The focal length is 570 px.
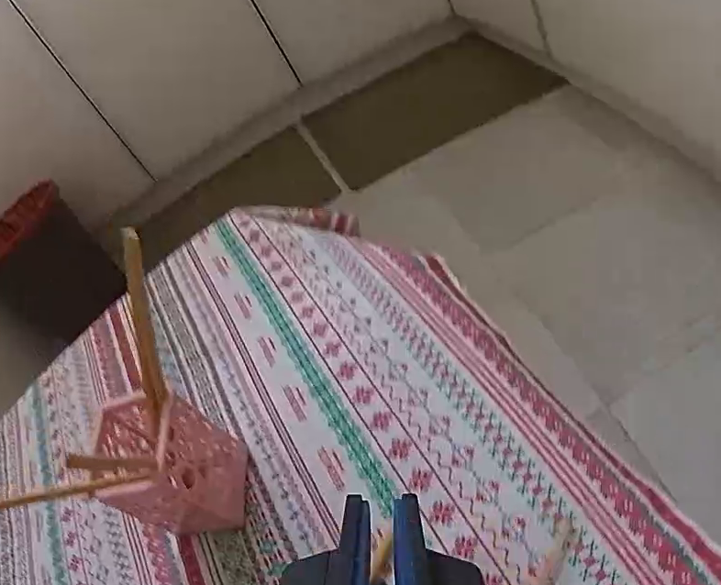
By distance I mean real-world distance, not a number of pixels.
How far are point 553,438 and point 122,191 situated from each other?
117.2cm

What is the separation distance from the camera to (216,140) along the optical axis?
1247mm

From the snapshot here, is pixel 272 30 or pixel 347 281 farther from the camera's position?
pixel 272 30

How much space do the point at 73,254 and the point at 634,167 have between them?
1026 mm

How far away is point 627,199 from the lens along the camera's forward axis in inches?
30.28

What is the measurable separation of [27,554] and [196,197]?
94.6cm

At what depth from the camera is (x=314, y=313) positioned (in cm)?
49.1

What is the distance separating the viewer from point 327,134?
1.223 meters

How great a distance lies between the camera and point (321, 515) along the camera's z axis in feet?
1.182

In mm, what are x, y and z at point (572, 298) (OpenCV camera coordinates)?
(275, 3, 701)

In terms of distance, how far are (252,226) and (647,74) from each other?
58.1cm

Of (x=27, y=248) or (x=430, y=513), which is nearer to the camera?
(x=430, y=513)

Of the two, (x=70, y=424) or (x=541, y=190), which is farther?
(x=541, y=190)

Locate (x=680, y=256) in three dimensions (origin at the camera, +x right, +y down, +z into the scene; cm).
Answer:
(42.4, -6.1, 67.2)

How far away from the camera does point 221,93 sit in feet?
3.854

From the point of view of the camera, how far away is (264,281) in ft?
1.800

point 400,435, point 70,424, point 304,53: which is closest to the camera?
point 400,435

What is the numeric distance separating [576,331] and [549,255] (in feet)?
0.453

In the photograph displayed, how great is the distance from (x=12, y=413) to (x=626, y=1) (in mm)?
957

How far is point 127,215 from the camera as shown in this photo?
4.171 feet

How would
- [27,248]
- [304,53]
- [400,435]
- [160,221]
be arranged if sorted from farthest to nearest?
[160,221], [304,53], [27,248], [400,435]

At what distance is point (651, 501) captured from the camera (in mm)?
293

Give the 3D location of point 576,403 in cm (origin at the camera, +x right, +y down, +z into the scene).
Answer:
(24.8, 12.3, 60.6)
